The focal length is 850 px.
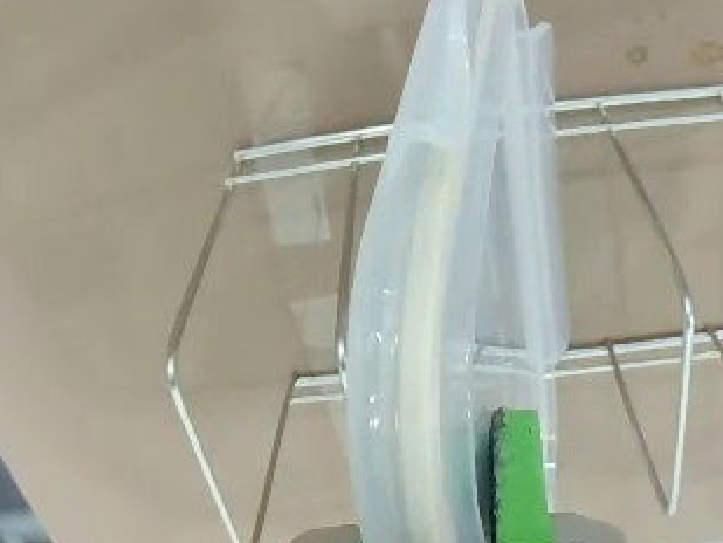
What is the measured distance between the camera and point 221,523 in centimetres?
34.8

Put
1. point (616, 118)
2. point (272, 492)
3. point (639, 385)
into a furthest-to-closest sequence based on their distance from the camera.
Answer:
point (272, 492)
point (639, 385)
point (616, 118)

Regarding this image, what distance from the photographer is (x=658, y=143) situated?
248 millimetres

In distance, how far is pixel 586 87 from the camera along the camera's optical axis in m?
0.242

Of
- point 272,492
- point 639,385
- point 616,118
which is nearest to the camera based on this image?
point 616,118

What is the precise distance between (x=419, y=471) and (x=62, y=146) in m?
0.200

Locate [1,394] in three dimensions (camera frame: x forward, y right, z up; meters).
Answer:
(0.319, -0.145, -0.047)

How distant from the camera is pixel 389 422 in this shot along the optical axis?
106 millimetres

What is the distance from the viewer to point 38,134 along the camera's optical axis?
0.262m

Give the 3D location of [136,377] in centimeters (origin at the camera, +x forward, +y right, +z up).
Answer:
(31.0, -8.4, -3.9)

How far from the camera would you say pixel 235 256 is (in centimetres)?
28.0

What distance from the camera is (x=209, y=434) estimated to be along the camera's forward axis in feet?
1.053

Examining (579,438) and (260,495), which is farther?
(260,495)

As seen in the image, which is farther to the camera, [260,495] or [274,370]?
[260,495]

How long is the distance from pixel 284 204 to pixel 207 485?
133mm

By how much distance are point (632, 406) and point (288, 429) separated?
5.07 inches

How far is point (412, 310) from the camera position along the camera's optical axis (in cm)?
10.7

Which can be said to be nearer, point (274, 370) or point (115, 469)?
point (274, 370)

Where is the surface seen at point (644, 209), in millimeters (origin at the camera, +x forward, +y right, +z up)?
(260, 89, 20)

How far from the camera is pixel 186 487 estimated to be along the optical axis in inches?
13.32

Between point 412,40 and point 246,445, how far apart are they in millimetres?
167

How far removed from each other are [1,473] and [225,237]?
1561 millimetres

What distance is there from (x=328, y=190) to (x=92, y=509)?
18.7 centimetres
